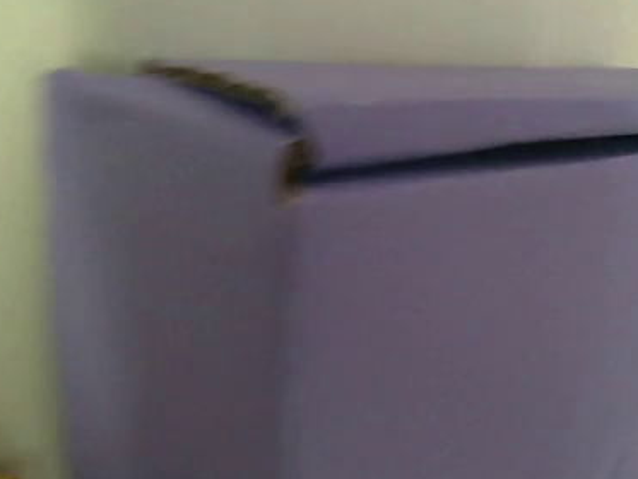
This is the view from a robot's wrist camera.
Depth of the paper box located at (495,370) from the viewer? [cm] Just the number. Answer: 8.5
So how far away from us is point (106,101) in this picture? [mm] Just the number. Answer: 77
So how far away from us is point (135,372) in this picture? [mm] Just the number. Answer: 85
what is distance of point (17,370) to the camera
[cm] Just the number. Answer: 9.5
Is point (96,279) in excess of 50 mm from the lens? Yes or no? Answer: yes
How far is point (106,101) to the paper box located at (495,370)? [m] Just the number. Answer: 0.058
